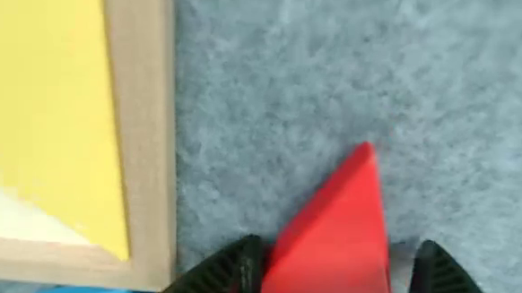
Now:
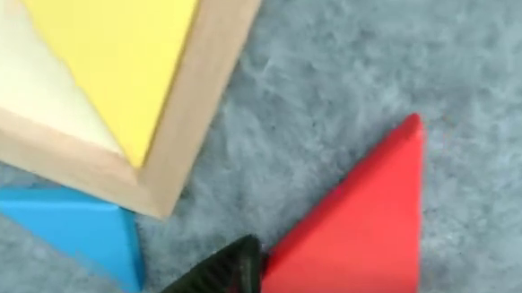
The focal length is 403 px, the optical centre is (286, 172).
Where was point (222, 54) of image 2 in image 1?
[154, 161]
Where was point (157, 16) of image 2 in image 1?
[89, 150]
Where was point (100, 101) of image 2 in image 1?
[75, 221]
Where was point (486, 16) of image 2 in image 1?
[376, 56]
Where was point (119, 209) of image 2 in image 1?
[128, 292]
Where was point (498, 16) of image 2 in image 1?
[387, 52]
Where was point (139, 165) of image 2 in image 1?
[126, 257]
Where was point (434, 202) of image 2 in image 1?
[401, 213]
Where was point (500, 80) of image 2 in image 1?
[414, 101]
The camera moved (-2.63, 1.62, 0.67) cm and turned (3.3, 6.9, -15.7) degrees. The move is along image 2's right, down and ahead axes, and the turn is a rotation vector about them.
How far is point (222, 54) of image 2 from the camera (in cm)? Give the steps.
Same point in image 1: (154, 161)
Lens distortion: small
Corrected for the turn = (154, 161) rotated by (-3.3, -6.9, 15.7) degrees = (104, 140)
Parallax in x = 104 − 222 = -118 px
Pixels from centre = 104 − 286 = -182 px
Depth = (focal length × move right − pixels from centre × move ahead) ÷ parallax = (403 × (-2.63) − (-182) × 0.67) ÷ (-118) = (-1059.89 − (-121.94)) ÷ (-118) = -937.95 ÷ (-118) = 7.9 cm
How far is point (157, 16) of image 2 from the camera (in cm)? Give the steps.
Same point in image 1: (89, 150)
Lens distortion: small
Corrected for the turn = (89, 150) rotated by (-3.3, -6.9, 15.7) degrees = (38, 110)
Parallax in x = 38 − 157 = -119 px
Pixels from centre = 38 − 286 = -248 px
Depth = (focal length × move right − pixels from centre × move ahead) ÷ parallax = (403 × (-2.63) − (-248) × 0.67) ÷ (-119) = (-1059.89 − (-166.16)) ÷ (-119) = -893.73 ÷ (-119) = 7.5 cm
